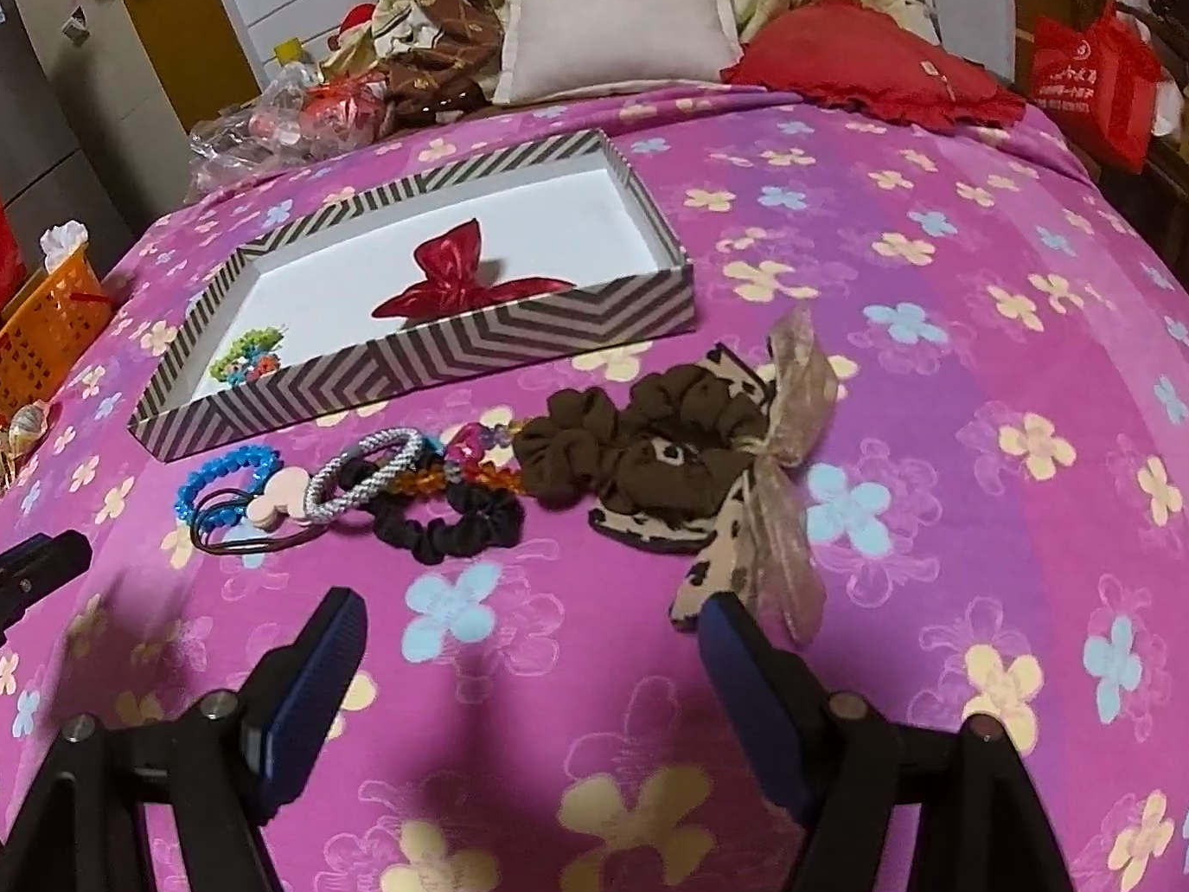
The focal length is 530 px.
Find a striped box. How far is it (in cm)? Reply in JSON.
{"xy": [636, 308], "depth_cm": 22.3}
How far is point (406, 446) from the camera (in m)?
0.207
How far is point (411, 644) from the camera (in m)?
0.173
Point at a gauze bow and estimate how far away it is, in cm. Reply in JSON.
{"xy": [448, 261], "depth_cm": 28.3}
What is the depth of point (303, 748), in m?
0.074
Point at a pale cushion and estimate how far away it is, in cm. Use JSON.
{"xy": [597, 22], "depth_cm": 62.7}
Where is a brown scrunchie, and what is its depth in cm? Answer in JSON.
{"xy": [669, 421], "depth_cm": 17.6}
